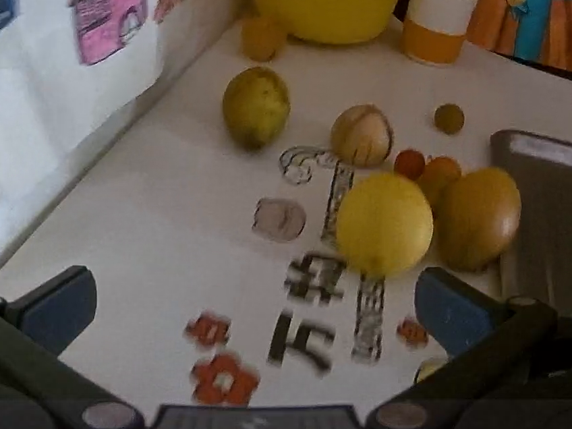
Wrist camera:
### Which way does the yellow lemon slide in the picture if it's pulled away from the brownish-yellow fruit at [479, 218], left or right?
left

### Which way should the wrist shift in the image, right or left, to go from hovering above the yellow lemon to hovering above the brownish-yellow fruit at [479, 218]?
right

